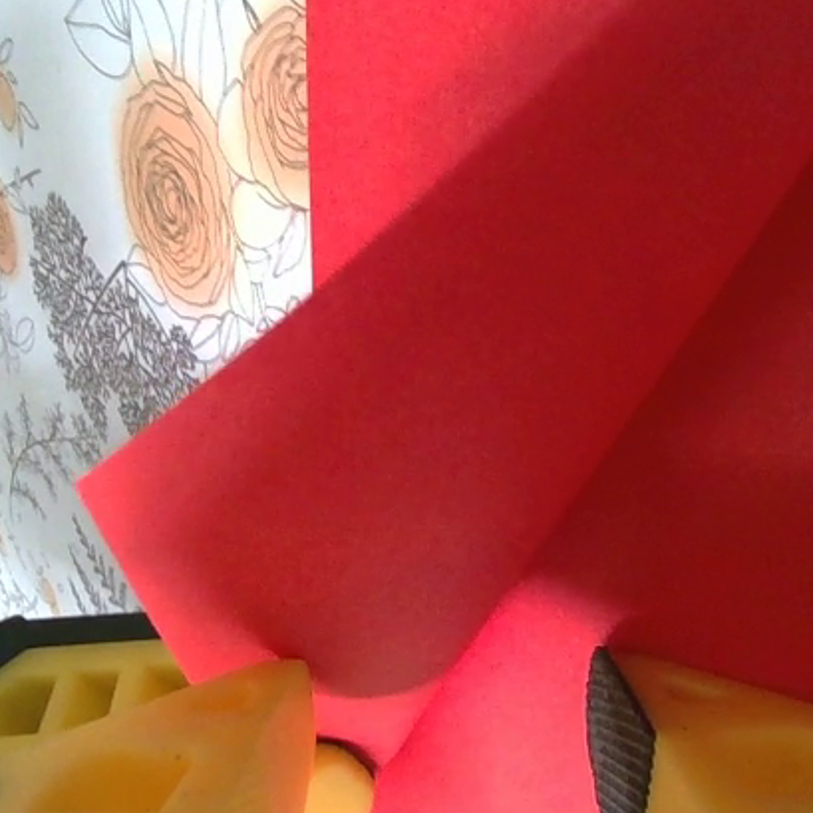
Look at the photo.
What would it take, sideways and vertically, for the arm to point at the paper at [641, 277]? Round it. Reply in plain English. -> Approximately 2 centimetres to the right and 5 centimetres up.
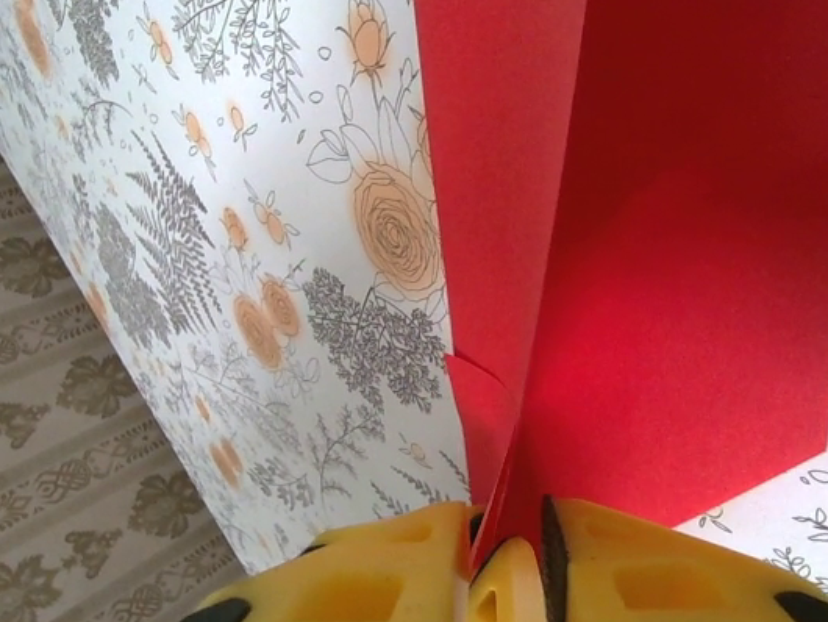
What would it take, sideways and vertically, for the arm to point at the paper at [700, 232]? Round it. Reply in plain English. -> Approximately 3 centimetres to the right and 4 centimetres up.
